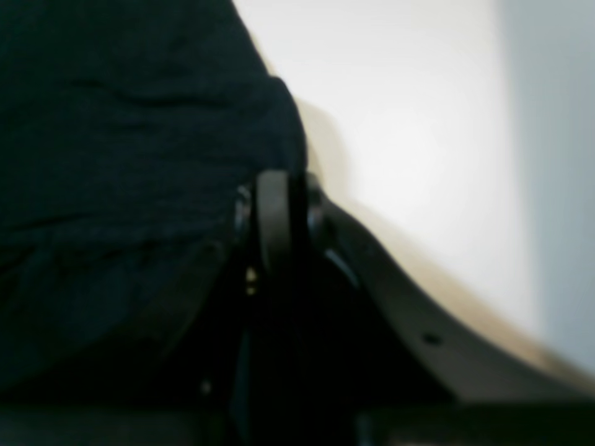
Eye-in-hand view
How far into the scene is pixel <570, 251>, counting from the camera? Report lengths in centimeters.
~11.5 cm.
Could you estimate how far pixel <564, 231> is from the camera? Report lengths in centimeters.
~11.6 cm.
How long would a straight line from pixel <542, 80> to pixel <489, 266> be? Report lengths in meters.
~0.074 m.
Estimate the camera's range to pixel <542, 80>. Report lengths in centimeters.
~12.8 cm.
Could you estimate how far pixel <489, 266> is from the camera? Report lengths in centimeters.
~11.9 cm.
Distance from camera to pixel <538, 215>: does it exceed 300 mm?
No.
